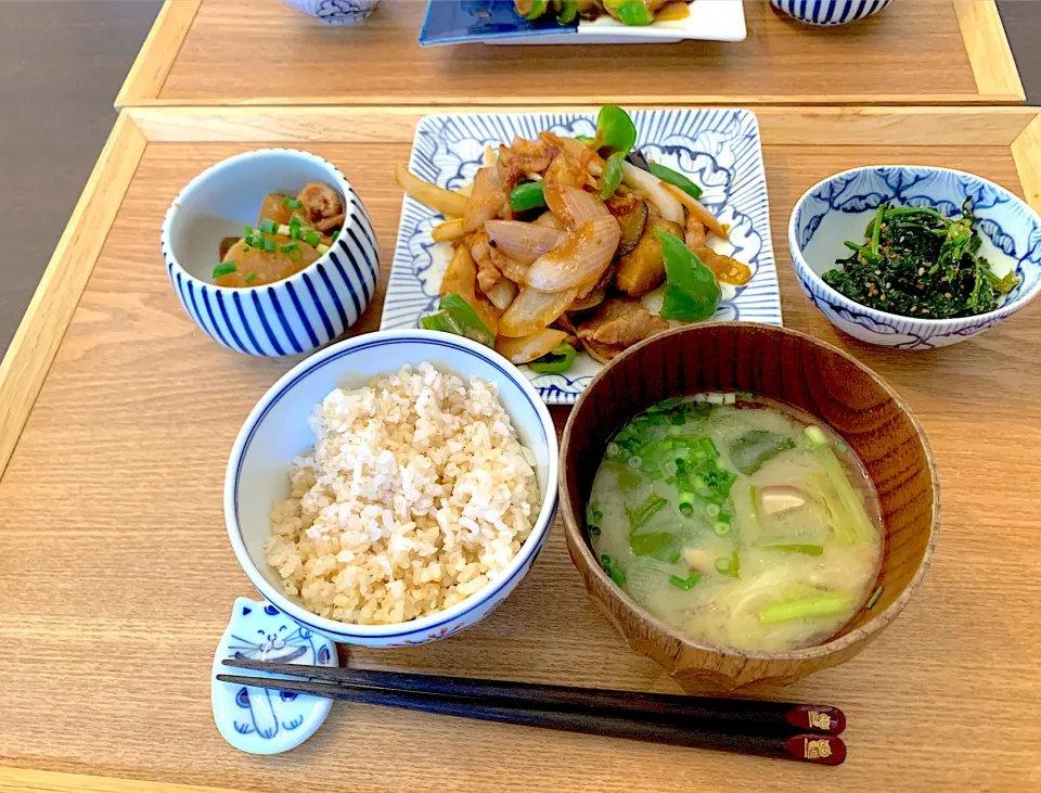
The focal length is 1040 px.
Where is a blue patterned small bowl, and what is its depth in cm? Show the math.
Position in the image: (296, 434)
Endpoints: (225, 512), (550, 418)
Span in pixels = sqrt((550 - 225)**2 + (512 - 418)**2) = 338 px
True span ~ 12.6 cm
Distance from the camera = focal length * true span / span in pixels = 1040 * 12.6 / 338 = 38.8 cm
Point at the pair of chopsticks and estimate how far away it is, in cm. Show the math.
Position in the image: (581, 711)
Endpoints: (217, 676), (842, 741)
Span in pixels = sqrt((842 - 217)**2 + (741 - 676)**2) = 628 px
True span ~ 21.2 cm
Distance from the camera = focal length * true span / span in pixels = 1040 * 21.2 / 628 = 35.1 cm
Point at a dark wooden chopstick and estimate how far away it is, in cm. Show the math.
Position in the image: (568, 718)
Endpoints: (221, 679), (842, 753)
Span in pixels = sqrt((842 - 221)**2 + (753 - 679)**2) = 625 px
True span ~ 21.1 cm
Distance from the camera = focal length * true span / span in pixels = 1040 * 21.1 / 625 = 35.1 cm
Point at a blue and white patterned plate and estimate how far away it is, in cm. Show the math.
Position in the image: (659, 139)
Endpoints: (402, 220), (763, 194)
Span in pixels = sqrt((763 - 402)**2 + (220 - 194)**2) = 362 px
True span ~ 17.1 cm
Distance from the camera = focal length * true span / span in pixels = 1040 * 17.1 / 362 = 49.1 cm
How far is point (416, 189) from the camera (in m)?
0.49
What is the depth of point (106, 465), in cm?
44.2
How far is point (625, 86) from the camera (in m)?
0.56
